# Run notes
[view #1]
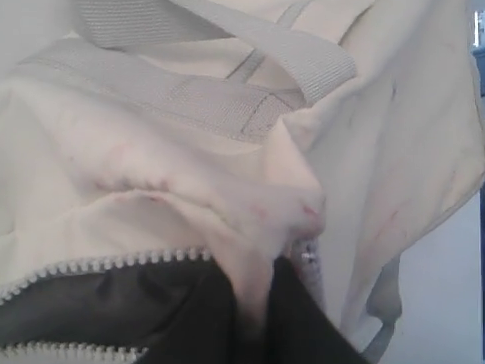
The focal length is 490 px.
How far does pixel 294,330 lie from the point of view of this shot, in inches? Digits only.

3.3

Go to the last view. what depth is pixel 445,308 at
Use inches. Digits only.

25.8

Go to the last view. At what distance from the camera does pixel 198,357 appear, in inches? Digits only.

3.0

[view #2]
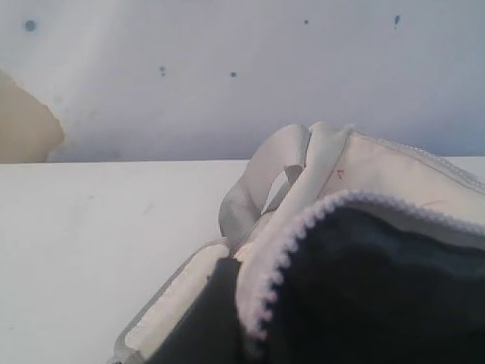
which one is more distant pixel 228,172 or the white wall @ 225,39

pixel 228,172

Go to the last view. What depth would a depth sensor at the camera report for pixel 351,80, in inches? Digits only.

19.5

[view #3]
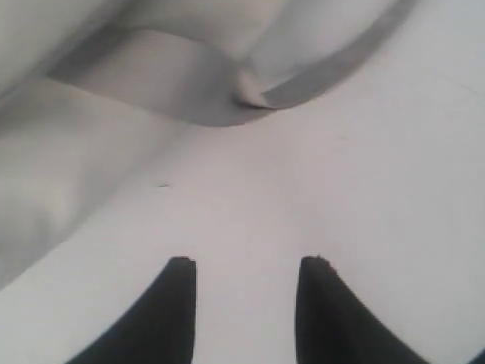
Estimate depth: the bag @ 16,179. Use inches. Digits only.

7.9

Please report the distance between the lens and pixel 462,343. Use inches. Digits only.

13.8

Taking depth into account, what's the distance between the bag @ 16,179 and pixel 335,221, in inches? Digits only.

7.2

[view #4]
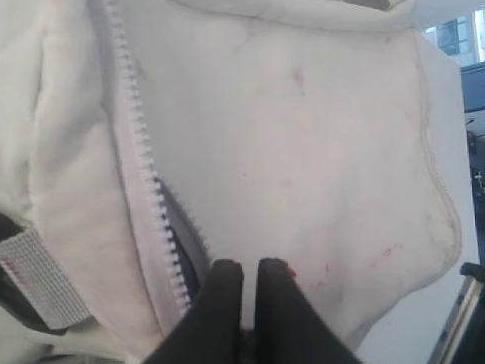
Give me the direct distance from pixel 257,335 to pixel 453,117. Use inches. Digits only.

35.0

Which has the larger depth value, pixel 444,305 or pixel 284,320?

pixel 444,305

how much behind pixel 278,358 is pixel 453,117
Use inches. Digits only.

32.1

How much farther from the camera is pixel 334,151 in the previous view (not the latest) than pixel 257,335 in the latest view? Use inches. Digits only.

7.7

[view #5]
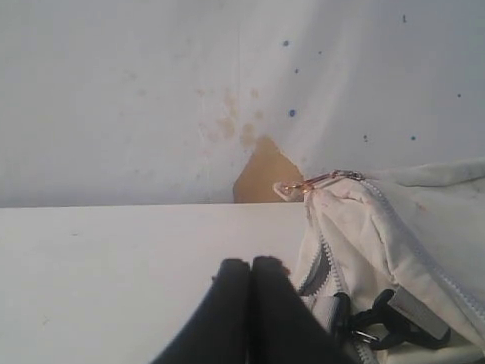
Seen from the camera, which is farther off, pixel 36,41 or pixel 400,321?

pixel 36,41

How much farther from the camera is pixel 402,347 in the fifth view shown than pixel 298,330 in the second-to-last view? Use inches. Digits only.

9.7

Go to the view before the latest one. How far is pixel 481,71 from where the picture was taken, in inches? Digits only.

110.3

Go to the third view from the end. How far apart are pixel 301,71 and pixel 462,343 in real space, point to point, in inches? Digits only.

8.8

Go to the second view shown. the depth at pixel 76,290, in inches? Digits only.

15.2

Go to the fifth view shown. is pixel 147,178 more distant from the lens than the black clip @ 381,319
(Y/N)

Y

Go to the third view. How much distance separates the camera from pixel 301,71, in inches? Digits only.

11.1

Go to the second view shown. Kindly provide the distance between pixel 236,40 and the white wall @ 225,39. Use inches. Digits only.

0.4

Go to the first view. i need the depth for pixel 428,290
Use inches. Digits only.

24.3

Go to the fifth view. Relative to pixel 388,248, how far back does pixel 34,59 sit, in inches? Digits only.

15.6

